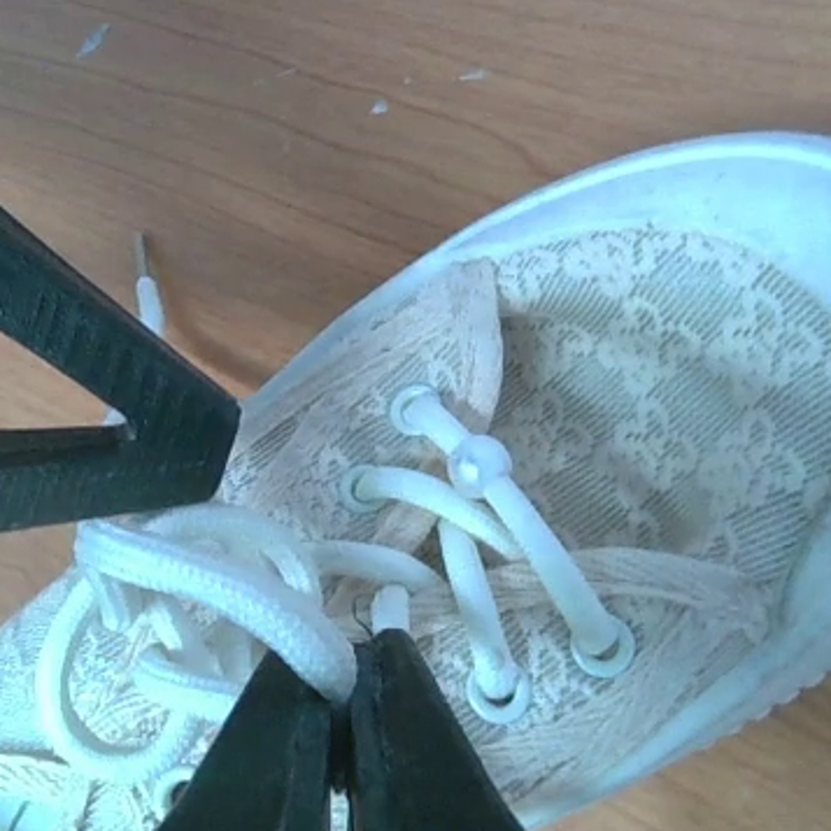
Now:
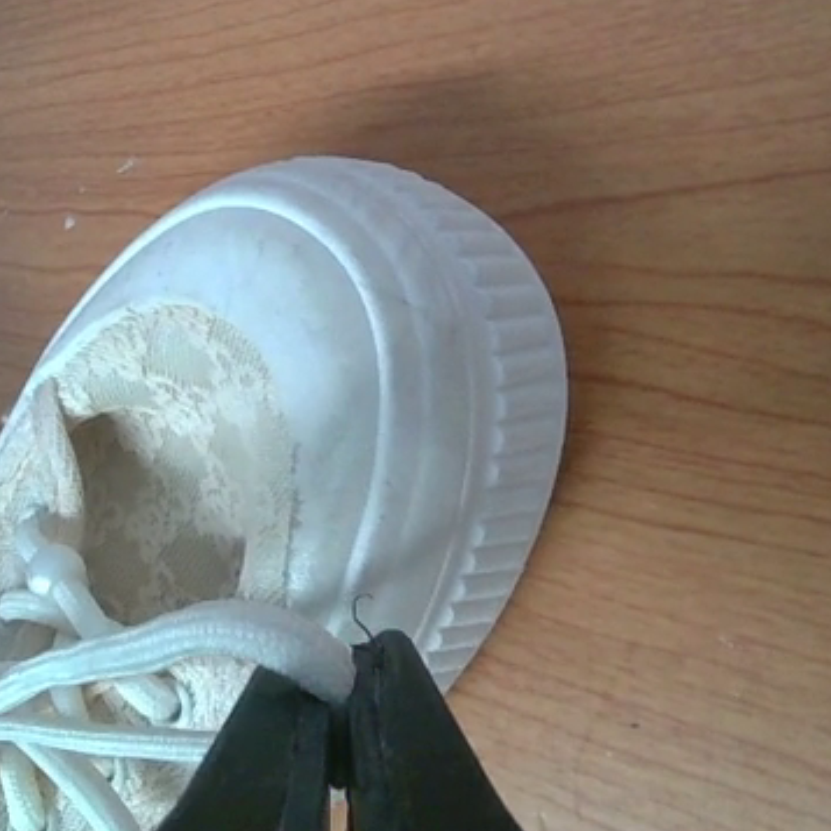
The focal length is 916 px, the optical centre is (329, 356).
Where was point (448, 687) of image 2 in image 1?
[777, 702]
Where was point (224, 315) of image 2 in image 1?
[793, 268]
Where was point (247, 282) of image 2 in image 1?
out of view
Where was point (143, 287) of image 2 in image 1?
[676, 207]
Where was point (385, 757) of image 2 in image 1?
on the gripper
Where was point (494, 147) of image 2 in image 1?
out of view
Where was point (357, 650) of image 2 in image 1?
on the gripper
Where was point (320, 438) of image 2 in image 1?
out of view
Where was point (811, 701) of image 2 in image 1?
out of view
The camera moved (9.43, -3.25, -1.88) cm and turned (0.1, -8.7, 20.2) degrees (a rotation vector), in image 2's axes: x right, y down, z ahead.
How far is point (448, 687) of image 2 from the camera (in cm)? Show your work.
Match in image 1: (777, 702)
Lens distortion: small
Without the rotation = (777, 702) rotated by (-0.1, 8.7, -20.2) degrees = (1069, 519)
Disparity in x = 1069 - 448 = 621 px
Pixels from centre = 1069 - 329 = 740 px
Depth = (focal length × move right - pixels from centre × move ahead) / disparity = (916 × 9.43 - 740 × (-1.88)) / 621 = (8637.88 - (-1391.2)) / 621 = 10029.08 / 621 = 16.1 cm
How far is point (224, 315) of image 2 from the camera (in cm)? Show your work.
Match in image 1: (793, 268)
Lens distortion: small
Without the rotation = (793, 268) rotated by (-0.1, 8.7, -20.2) degrees = (914, 67)
Disparity in x = 914 - 224 = 690 px
Pixels from centre = 914 - 329 = 585 px
Depth = (focal length × move right - pixels from centre × move ahead) / disparity = (916 × 9.43 - 585 × (-1.88)) / 690 = (8637.88 - (-1099.8)) / 690 = 9737.68 / 690 = 14.1 cm
